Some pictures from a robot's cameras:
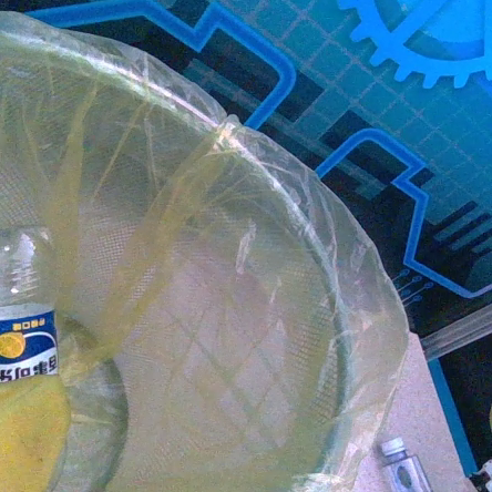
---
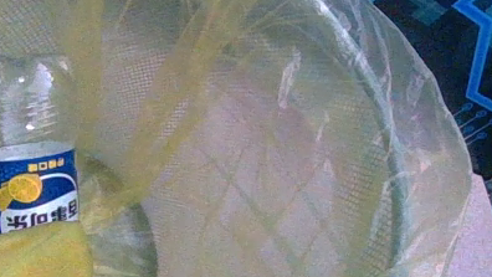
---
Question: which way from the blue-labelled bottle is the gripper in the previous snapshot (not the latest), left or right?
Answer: Right

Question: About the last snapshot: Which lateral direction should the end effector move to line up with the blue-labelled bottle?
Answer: Left

